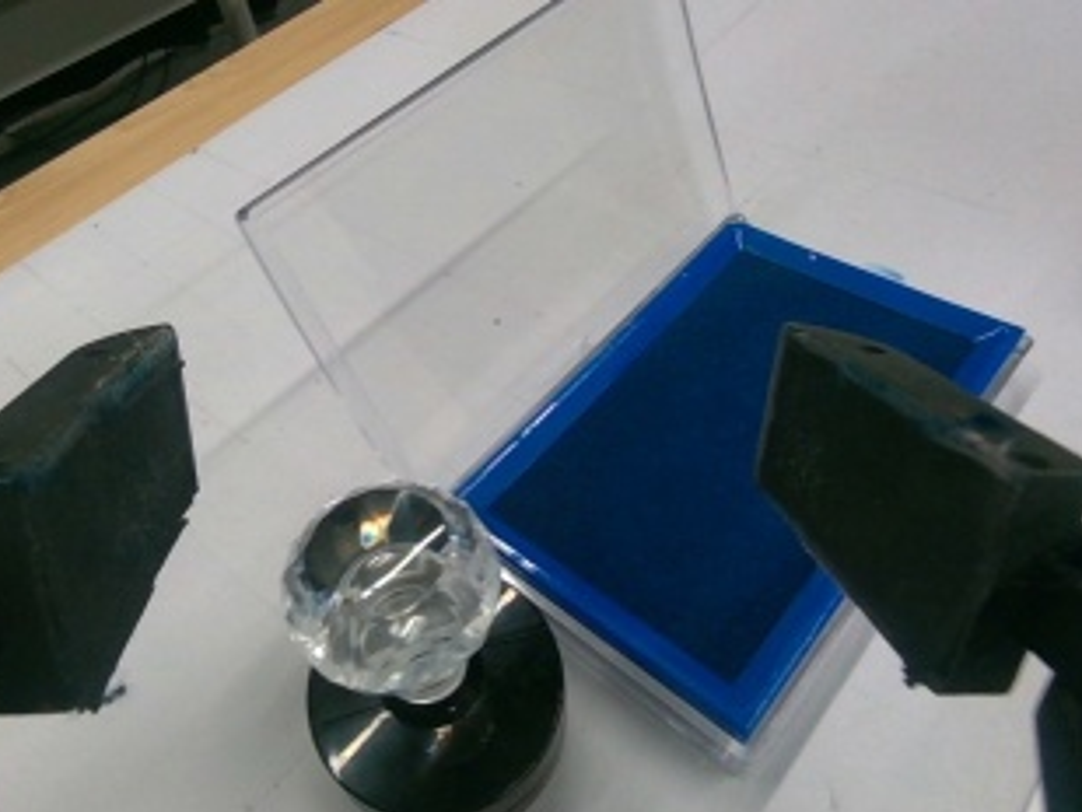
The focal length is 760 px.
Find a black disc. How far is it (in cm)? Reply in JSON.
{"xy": [446, 761], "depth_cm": 14.3}
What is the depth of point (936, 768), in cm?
15.0
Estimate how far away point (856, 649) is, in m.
0.166
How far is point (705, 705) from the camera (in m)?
0.149
